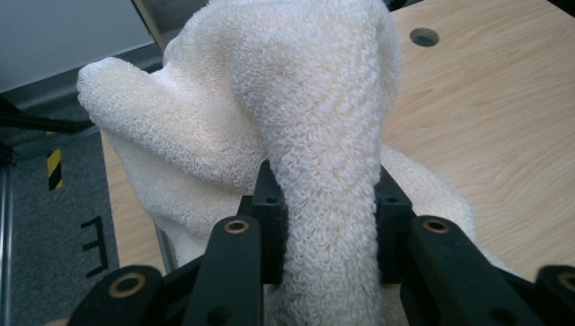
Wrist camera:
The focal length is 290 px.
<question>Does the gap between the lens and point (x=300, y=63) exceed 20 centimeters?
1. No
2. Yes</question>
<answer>1</answer>
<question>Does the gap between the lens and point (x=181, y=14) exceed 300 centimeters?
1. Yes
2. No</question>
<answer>2</answer>
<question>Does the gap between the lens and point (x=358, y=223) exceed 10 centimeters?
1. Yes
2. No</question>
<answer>2</answer>
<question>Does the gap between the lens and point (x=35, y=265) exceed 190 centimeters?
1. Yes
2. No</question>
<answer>2</answer>
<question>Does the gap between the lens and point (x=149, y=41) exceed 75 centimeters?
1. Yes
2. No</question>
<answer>1</answer>
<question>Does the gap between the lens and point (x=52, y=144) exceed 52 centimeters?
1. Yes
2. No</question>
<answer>1</answer>
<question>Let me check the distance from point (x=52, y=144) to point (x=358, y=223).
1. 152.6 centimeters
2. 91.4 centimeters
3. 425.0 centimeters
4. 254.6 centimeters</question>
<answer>1</answer>
